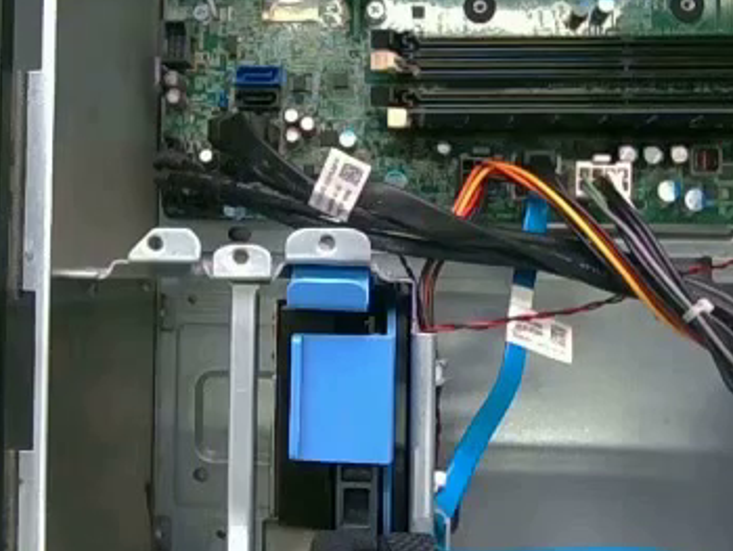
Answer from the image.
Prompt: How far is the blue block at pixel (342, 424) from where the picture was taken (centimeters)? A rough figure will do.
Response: 17

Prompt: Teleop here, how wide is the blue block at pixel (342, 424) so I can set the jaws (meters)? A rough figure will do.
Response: 0.02

